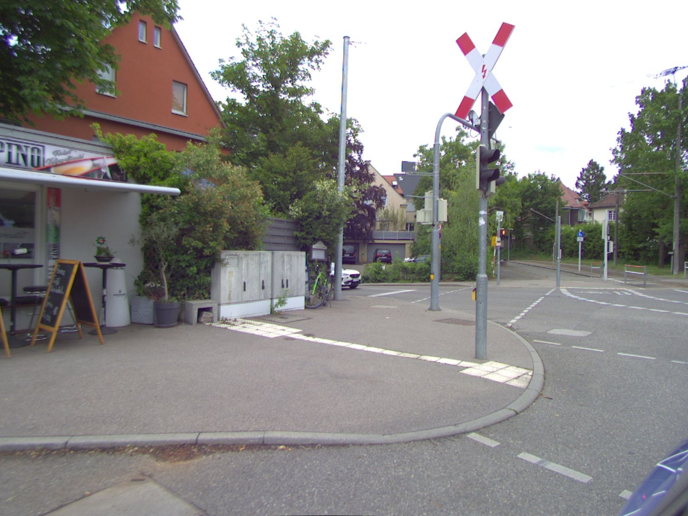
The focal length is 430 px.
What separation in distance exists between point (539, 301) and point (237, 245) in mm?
10259

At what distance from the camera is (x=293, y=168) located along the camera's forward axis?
12524 mm

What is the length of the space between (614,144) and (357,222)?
2461 centimetres

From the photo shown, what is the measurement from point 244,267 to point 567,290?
49.5 ft

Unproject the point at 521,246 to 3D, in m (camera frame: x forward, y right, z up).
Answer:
(72.83, 29.73, 1.85)

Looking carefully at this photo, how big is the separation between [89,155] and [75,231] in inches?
54.3

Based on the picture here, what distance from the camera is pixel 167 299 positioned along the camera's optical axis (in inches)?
304

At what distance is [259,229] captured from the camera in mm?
9338

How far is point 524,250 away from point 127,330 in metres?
72.0

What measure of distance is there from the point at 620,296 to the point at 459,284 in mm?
8671

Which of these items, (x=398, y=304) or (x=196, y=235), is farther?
(x=398, y=304)

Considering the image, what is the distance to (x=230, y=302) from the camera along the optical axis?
28.2ft

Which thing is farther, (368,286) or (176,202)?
(368,286)

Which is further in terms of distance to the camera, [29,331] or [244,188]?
[244,188]

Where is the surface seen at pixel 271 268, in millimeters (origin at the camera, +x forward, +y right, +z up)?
(9696, -1651, -233)

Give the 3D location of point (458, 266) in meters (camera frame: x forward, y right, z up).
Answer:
(26.49, 6.98, -0.51)

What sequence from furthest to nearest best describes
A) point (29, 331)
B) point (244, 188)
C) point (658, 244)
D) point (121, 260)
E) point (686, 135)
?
point (658, 244) > point (686, 135) > point (244, 188) > point (121, 260) > point (29, 331)

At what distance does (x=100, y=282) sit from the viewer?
25.8 feet

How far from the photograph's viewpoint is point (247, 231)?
949cm

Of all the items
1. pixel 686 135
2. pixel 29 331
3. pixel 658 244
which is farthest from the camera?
pixel 658 244

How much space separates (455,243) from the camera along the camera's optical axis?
2675 centimetres

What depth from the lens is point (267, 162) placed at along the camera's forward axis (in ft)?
42.1

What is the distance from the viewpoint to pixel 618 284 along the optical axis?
21.0 m
